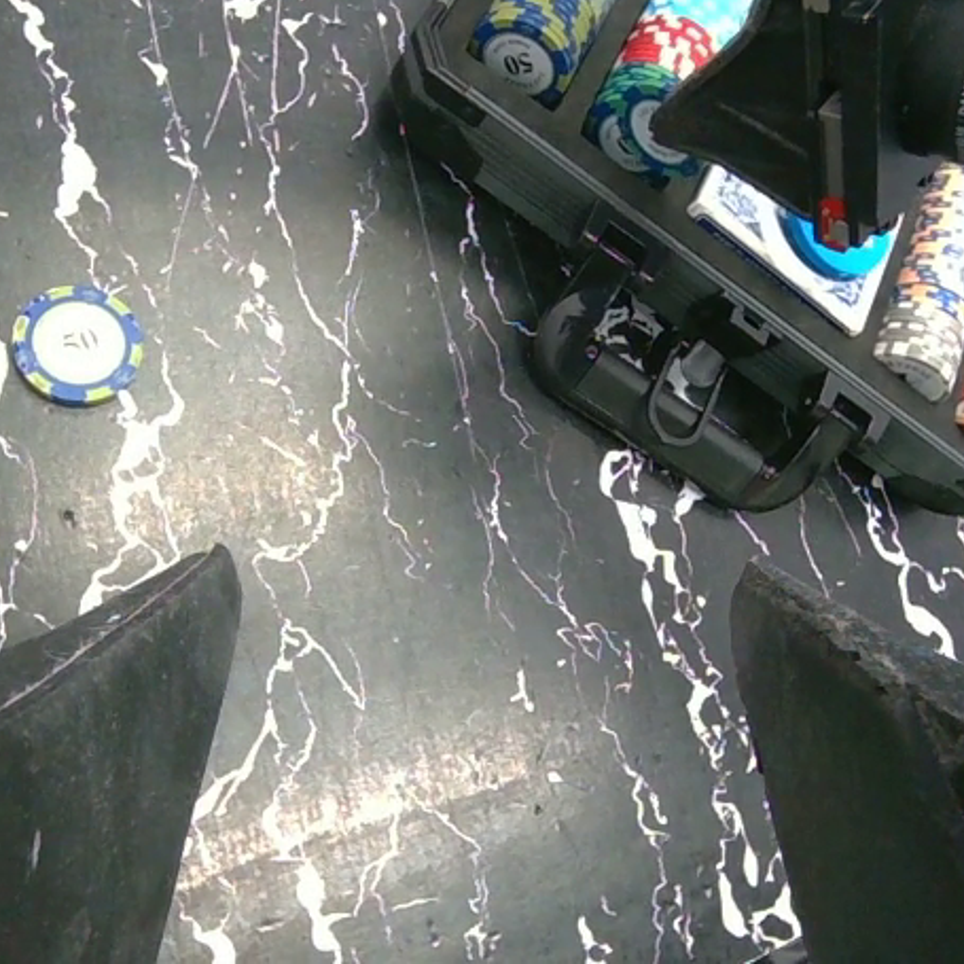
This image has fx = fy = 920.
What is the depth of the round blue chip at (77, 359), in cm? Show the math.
Real size ≈ 4.1 cm
Endpoints: (77, 287), (77, 405)
Apparent size = 405 - 287 = 118 px
Depth = focal length × real size / apparent size = 920 × 4.1 / 118 = 32.0 cm
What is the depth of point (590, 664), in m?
0.362
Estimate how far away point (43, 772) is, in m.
0.086
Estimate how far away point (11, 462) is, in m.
0.291
